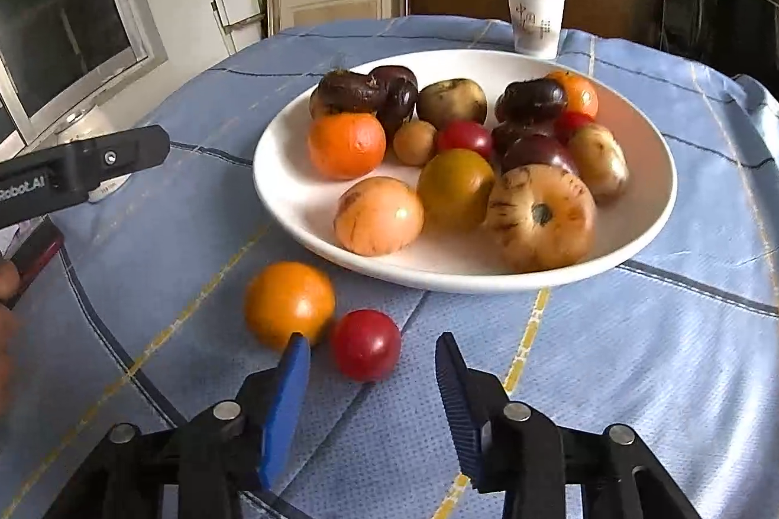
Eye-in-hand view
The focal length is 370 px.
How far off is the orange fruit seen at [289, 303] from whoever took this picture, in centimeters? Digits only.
14.0
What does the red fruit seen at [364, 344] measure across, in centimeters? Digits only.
2.7
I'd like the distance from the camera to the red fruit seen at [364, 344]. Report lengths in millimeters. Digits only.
129
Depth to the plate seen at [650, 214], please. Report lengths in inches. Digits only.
5.2
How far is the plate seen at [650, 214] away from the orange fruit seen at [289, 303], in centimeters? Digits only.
16.6
